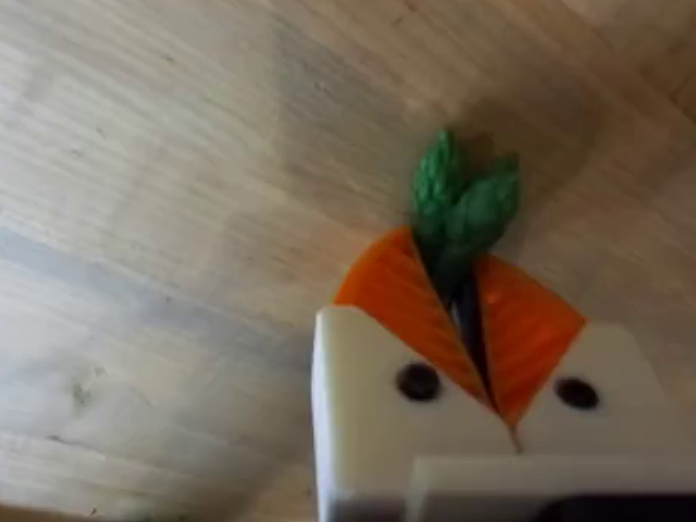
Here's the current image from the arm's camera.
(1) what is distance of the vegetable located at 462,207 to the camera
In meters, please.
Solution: Somewhere near 0.195 meters.
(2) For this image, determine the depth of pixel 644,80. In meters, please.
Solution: 0.199 meters.
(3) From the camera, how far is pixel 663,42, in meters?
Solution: Around 0.195 meters.
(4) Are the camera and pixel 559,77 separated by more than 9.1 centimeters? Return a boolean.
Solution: true
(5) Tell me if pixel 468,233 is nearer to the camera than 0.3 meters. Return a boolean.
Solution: true
